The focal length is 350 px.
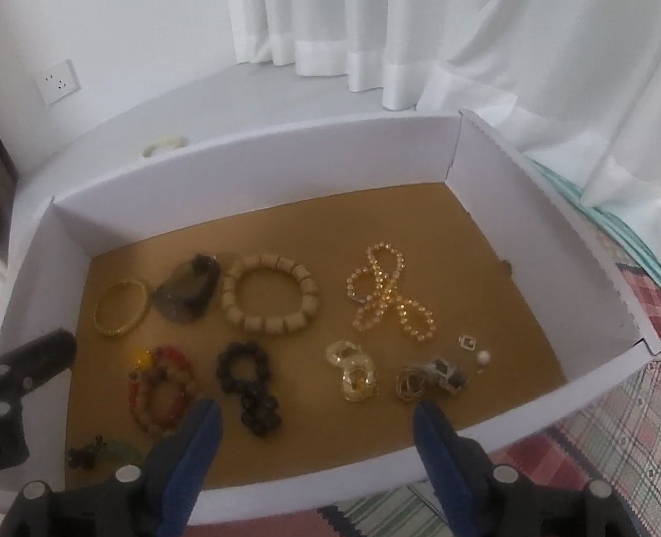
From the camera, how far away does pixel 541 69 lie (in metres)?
0.331

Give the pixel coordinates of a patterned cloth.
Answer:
[637, 447]

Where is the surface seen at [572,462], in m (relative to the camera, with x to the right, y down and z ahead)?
(0.199, 0.148, 0.198)

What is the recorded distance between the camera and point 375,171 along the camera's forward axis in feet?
1.243

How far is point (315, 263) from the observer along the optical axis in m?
0.329

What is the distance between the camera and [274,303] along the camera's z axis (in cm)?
30.0

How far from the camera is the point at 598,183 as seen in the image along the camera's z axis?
1.178 feet

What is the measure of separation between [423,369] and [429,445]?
15.2 cm

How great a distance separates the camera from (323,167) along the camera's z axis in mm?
359

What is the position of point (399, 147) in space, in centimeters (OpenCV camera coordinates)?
(7.5, -13.3, 36.0)

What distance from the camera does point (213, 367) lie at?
0.261 m

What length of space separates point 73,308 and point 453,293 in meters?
0.378

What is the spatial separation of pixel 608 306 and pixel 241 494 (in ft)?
0.855

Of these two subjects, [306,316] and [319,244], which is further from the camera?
[319,244]

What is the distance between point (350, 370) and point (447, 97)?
1.394 feet

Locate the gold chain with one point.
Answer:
(388, 292)

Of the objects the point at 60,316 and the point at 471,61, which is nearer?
the point at 60,316

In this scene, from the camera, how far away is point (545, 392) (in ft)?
0.779

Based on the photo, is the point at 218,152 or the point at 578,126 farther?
the point at 578,126
